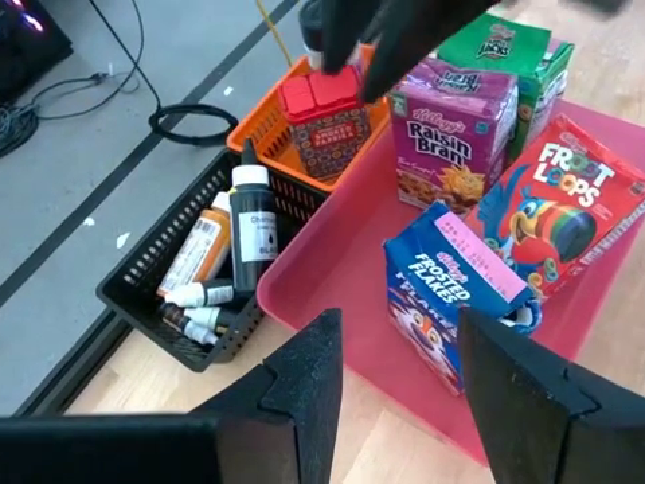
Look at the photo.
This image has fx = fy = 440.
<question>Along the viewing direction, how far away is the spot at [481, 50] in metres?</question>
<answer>0.277 meters</answer>
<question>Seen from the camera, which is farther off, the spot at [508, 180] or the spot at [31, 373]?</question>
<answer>the spot at [31, 373]</answer>
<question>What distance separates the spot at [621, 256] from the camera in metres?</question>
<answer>0.249 meters</answer>
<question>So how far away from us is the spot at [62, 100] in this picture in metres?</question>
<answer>1.931 meters</answer>
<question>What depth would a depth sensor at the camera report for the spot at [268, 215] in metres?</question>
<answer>0.333 meters</answer>
